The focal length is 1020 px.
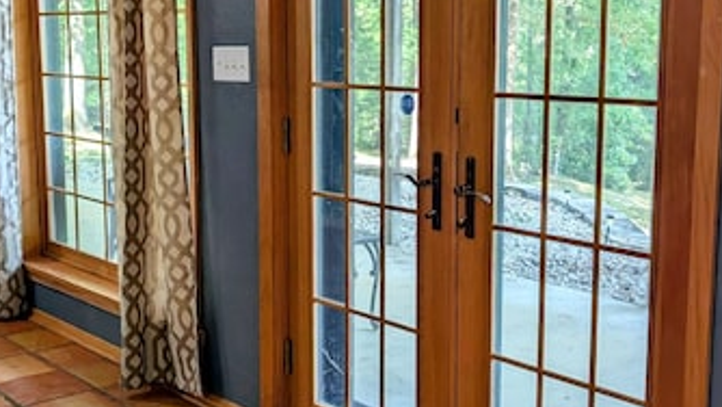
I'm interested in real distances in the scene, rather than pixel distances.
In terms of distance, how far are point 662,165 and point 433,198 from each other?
73 cm

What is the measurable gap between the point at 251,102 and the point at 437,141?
0.83m

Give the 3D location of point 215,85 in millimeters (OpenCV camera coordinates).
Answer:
(-509, -411, 3547)

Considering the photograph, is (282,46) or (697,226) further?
(282,46)

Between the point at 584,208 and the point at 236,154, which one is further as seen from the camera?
the point at 236,154

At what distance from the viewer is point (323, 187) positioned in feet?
10.7

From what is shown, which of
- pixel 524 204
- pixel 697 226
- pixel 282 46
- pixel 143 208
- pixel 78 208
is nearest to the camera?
pixel 697 226

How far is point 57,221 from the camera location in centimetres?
498

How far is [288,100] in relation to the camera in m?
3.29

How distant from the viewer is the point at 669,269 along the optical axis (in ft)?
7.66

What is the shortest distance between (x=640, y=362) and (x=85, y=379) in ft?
7.87

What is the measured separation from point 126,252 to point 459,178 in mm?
1607

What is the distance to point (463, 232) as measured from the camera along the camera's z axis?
9.12 ft

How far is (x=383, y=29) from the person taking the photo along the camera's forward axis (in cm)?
295

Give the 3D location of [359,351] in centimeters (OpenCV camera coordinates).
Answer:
(0, 47, 324)

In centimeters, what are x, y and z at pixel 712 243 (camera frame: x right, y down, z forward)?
(75, 9, 219)

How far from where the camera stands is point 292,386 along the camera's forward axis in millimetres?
3463

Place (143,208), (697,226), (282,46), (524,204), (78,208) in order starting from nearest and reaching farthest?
(697,226) → (524,204) → (282,46) → (143,208) → (78,208)

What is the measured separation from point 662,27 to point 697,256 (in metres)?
0.51

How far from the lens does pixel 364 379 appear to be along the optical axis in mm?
3240

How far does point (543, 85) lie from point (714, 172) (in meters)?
0.52

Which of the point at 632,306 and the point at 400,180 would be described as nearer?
the point at 632,306

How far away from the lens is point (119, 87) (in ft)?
12.5
